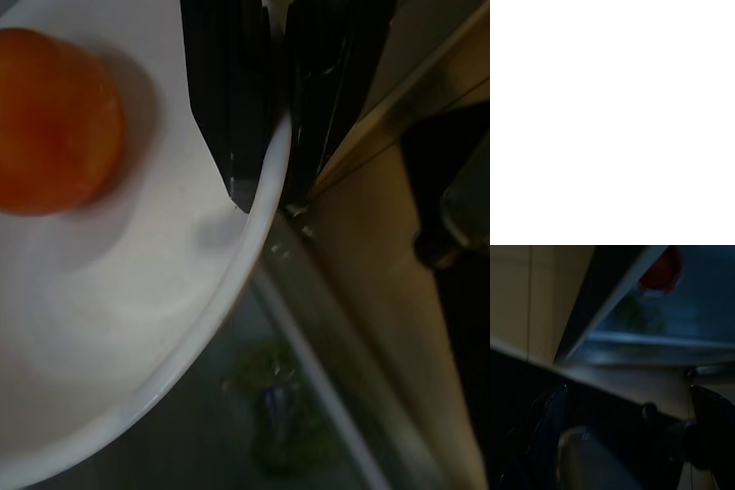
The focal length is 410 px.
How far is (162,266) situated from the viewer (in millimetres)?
136

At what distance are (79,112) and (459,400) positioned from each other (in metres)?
0.63

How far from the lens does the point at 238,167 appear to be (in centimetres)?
8.0

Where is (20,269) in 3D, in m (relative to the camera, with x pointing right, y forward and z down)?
(-0.090, 0.158, 0.010)

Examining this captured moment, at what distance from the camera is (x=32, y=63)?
0.11 meters

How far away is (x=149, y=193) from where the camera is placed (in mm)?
145

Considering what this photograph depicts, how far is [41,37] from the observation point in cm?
11.7

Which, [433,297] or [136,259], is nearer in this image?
[136,259]

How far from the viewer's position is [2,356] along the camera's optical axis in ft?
0.45

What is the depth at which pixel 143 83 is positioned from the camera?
146 millimetres

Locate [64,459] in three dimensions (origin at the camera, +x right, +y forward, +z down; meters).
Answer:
(-0.036, 0.079, 0.043)

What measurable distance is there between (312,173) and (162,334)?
70 mm

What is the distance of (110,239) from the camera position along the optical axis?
149mm

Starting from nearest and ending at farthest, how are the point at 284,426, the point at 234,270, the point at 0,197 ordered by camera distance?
the point at 234,270, the point at 0,197, the point at 284,426

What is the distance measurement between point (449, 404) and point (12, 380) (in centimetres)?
61.3

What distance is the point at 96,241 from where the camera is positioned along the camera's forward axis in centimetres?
15.2

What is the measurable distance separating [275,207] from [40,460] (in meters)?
0.07

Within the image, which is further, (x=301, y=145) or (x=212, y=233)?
(x=212, y=233)

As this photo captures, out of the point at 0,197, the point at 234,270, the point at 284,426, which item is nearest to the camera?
the point at 234,270

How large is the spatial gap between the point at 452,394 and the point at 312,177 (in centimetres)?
61.8

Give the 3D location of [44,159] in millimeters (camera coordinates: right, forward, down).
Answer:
(-61, 120, -26)

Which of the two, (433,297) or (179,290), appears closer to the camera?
(179,290)

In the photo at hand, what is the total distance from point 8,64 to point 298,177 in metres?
0.09
